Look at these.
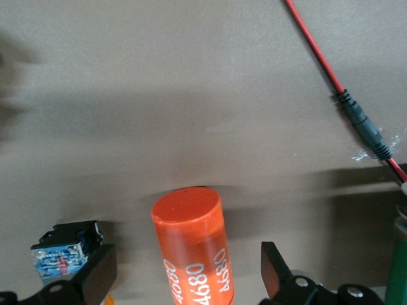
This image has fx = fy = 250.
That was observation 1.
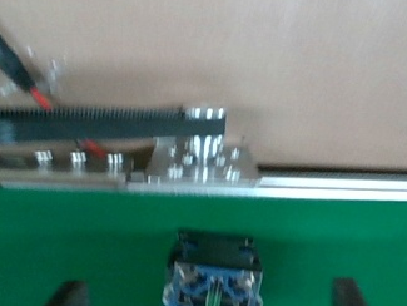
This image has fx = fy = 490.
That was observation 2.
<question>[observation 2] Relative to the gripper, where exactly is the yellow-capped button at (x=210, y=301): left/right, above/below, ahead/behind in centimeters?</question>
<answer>0.1 cm left, 0.7 cm down, 0.9 cm forward.</answer>
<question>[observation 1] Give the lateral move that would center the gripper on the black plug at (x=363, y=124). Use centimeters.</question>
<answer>11.6 cm right.</answer>
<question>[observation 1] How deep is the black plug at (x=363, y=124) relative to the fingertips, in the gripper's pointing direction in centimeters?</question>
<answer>Around 0.8 cm.</answer>
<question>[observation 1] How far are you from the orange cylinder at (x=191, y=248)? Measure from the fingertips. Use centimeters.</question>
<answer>Around 1.8 cm.</answer>
